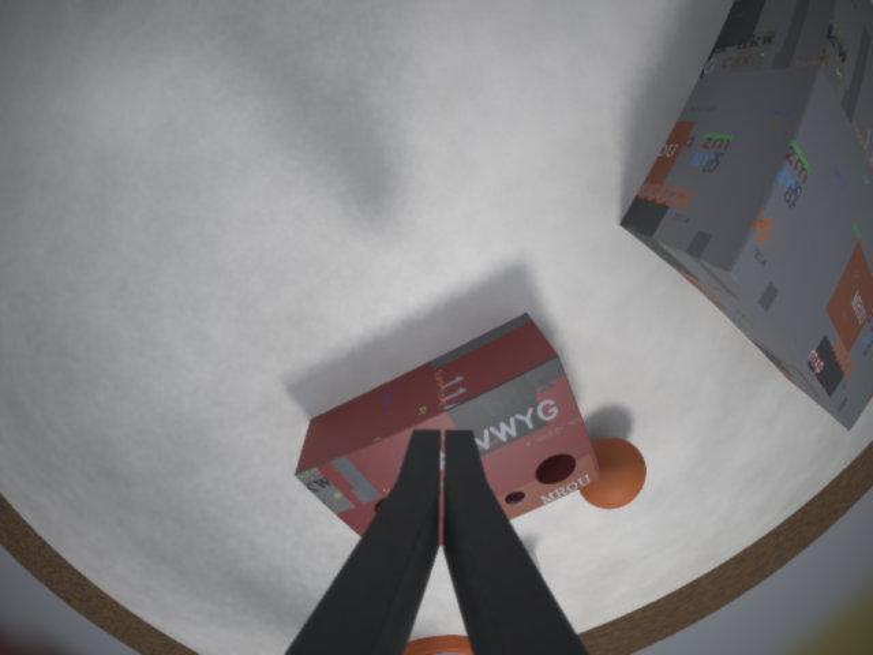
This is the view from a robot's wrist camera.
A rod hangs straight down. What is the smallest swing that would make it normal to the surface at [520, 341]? Roughly 90 deg.
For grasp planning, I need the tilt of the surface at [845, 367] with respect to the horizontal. Roughly 0 deg.
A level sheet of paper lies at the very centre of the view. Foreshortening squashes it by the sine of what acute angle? Roughly 65 deg.
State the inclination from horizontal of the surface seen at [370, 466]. Roughly 0 deg.
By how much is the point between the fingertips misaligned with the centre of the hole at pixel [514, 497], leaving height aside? Roughly 8 centimeters.
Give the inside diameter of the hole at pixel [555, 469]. Roughly 2 centimeters.
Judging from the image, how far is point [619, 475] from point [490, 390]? Roughly 10 centimeters.
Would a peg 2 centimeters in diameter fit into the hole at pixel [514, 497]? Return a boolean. False
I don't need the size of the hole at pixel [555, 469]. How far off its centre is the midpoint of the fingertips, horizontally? Roughly 8 centimeters.
